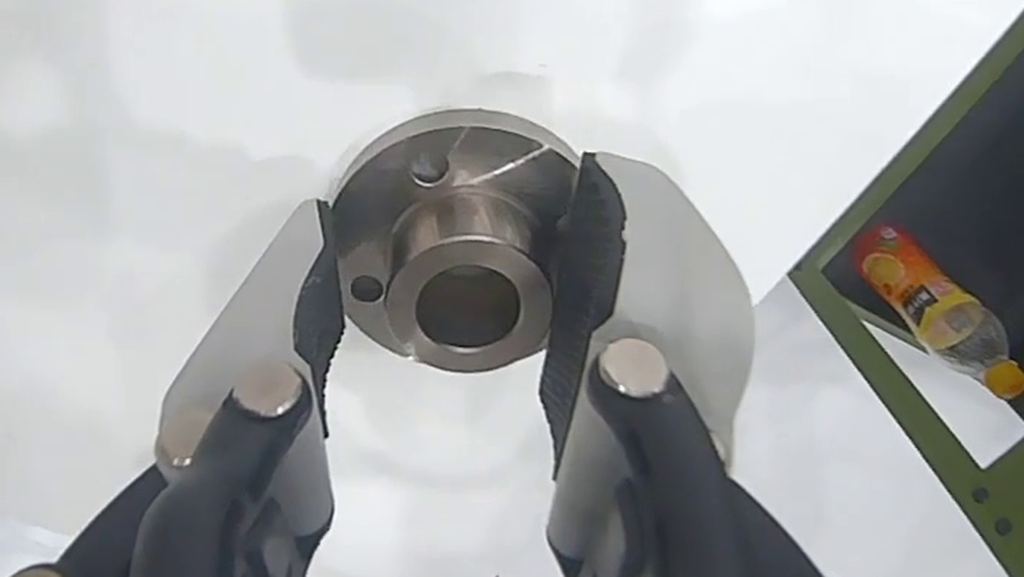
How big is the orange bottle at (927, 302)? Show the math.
True size: about 20.8 cm
Edge pixels: (859, 237), (1020, 390)
Apparent size = sqrt((1020 - 859)^2 + (390 - 237)^2) = 222 px
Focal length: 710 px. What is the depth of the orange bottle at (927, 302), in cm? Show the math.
Depth = focal length * true size / apparent size = 710 * 20.8 / 222 = 66.5 cm
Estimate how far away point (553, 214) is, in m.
0.127
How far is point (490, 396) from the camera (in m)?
0.165
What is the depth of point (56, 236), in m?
0.144
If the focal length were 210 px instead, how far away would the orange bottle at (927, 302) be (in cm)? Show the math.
Depth = focal length * true size / apparent size = 210 * 20.8 / 222 = 19.7 cm
